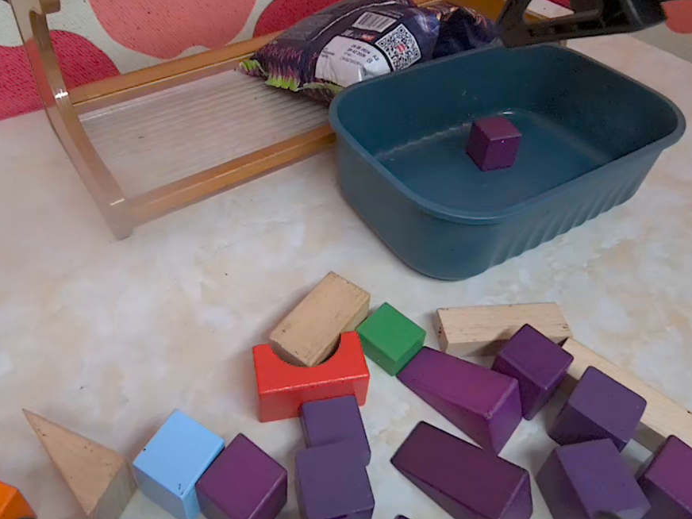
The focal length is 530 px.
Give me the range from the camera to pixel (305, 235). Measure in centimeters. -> 38.4 centimeters
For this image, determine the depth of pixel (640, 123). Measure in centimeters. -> 41.8 centimeters
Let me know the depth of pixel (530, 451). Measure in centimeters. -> 28.7 centimeters
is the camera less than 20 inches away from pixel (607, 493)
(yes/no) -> yes
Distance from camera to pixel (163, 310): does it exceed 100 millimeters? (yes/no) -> yes
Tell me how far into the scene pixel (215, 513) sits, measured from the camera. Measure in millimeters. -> 233 millimeters
